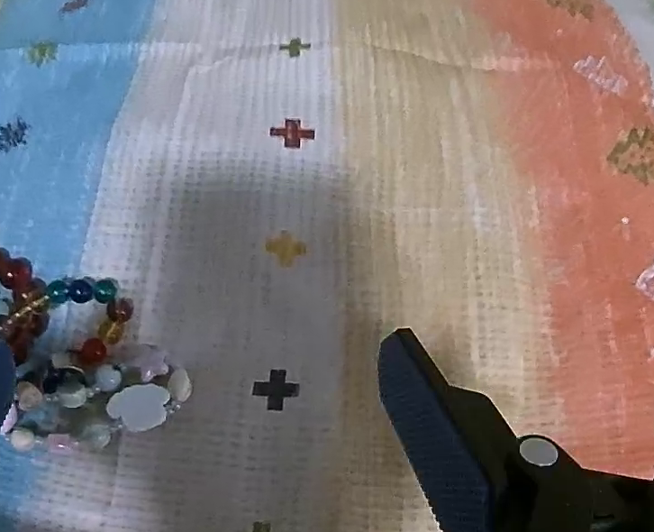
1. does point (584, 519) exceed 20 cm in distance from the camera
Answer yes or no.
no
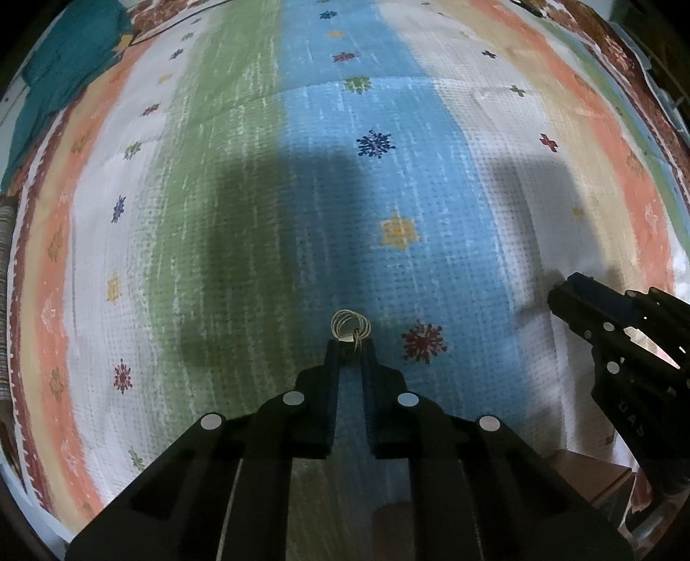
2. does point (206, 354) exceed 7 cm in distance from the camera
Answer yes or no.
yes
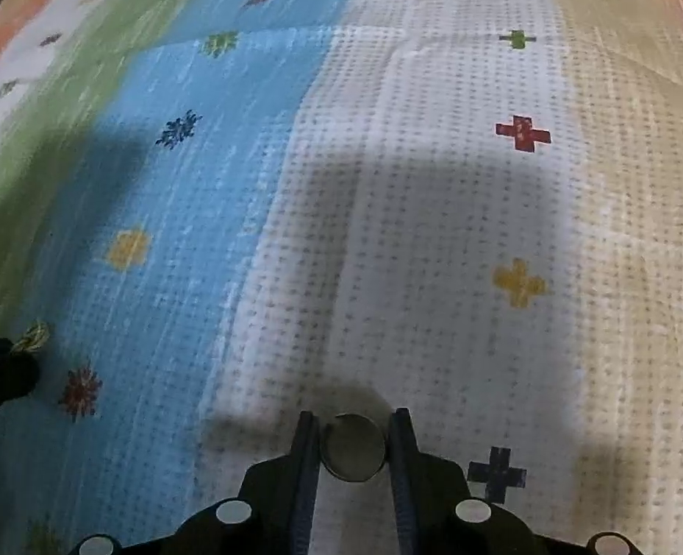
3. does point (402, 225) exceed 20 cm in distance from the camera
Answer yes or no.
no
